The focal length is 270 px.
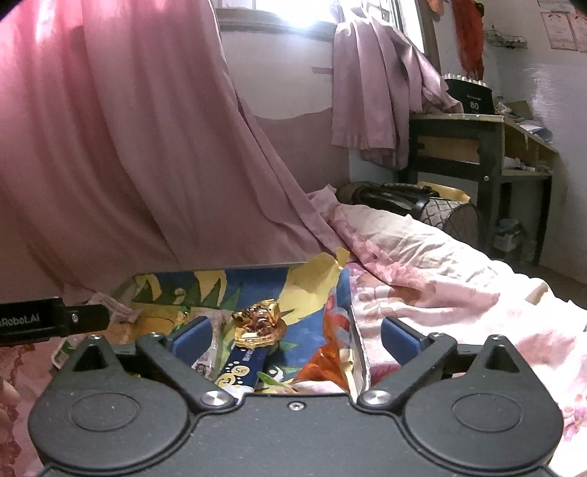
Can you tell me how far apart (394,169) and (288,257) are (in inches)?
20.46

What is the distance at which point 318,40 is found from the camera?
1.972 ft

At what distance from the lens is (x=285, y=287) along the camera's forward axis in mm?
405

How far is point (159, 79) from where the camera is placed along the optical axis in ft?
1.39

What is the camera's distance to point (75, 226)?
39.3 cm

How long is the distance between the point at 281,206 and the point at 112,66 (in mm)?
458

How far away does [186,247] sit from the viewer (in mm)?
550

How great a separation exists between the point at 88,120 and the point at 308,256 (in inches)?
20.77

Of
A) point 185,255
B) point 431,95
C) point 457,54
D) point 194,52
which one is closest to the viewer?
point 194,52

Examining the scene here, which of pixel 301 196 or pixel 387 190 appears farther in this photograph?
pixel 387 190

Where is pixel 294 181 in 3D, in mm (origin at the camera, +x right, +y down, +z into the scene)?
(-5, -144, 542)

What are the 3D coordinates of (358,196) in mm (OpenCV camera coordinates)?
(150, -139, 651)

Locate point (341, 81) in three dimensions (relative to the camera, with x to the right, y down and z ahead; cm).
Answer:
(12.5, -48.0, 65.1)

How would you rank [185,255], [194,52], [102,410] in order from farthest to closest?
[185,255], [194,52], [102,410]

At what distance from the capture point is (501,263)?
0.32 meters

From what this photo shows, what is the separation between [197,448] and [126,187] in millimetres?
561

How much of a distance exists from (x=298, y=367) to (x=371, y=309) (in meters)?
0.13

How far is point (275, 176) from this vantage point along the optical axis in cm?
52.7

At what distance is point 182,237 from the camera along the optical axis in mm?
541

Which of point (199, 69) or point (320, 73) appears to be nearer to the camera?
point (199, 69)

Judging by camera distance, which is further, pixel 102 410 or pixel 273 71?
pixel 273 71

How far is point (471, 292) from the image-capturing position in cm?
29.1

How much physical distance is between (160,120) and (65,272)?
0.36 metres
